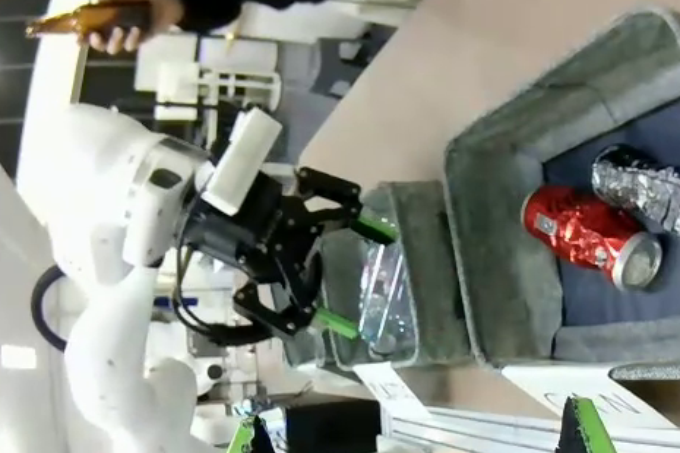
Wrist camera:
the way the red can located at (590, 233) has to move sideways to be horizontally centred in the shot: left.
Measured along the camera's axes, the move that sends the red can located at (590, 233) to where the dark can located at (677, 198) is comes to 4 centimeters to the right, 2 centimeters up and 8 centimeters back.
